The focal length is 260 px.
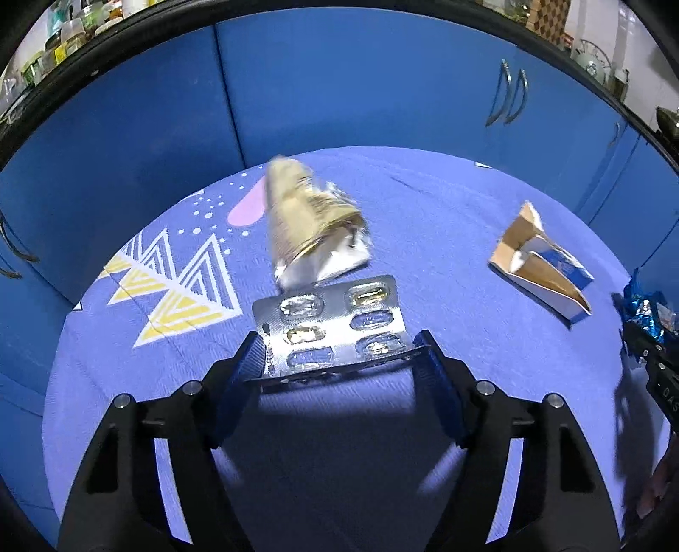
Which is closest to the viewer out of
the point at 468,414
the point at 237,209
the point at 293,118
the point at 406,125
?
the point at 468,414

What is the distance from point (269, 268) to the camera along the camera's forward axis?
150 millimetres

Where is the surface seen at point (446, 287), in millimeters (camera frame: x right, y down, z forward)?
(63, 8, 145)

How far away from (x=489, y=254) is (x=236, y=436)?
0.608 ft

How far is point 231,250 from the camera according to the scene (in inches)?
6.20

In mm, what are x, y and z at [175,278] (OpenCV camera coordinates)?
(-104, 4, 144)

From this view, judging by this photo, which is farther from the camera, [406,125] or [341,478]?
[406,125]

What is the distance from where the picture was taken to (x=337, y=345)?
122 mm

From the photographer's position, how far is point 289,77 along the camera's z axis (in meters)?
0.183

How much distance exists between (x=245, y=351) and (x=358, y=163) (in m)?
0.181

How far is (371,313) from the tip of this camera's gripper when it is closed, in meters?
0.022

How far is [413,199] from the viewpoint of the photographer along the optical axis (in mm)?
187

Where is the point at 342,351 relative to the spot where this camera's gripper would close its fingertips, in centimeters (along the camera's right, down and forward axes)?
(0.2, 0.2, -1.0)

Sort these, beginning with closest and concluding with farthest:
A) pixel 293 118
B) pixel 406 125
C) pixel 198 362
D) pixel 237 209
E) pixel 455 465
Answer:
pixel 455 465
pixel 198 362
pixel 237 209
pixel 293 118
pixel 406 125

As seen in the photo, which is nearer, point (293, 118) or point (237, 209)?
point (237, 209)

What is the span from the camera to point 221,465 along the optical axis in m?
0.088

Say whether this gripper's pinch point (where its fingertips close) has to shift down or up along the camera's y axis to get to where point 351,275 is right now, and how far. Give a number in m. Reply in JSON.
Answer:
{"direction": "up", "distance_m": 0.033}

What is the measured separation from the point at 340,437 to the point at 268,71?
26.5cm

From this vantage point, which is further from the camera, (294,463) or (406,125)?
(406,125)

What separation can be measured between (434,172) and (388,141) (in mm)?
99

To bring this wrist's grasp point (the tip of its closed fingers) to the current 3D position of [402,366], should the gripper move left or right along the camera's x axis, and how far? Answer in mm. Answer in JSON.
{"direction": "right", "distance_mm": 31}

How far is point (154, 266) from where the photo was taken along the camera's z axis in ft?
0.491

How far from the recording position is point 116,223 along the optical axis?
21.1 centimetres

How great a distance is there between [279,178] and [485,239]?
0.144m

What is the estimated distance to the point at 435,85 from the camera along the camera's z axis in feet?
0.750

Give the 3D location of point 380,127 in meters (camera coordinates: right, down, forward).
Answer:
(0.048, -0.163, 0.259)

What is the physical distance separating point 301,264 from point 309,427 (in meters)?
0.079
